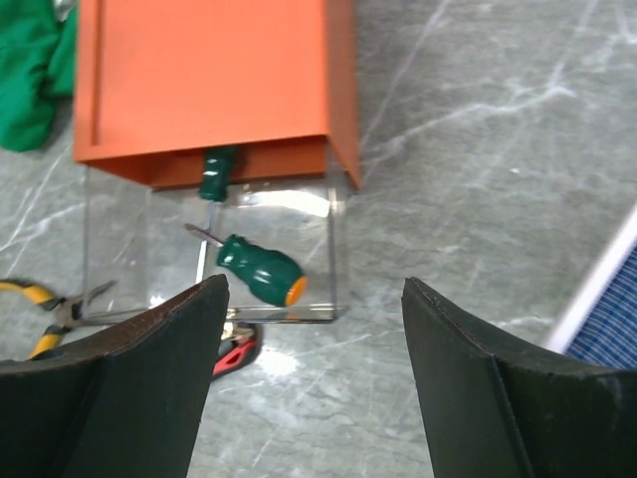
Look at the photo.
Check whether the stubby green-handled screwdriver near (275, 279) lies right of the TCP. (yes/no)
No.

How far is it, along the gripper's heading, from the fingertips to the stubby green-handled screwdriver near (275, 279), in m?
0.056 meters.

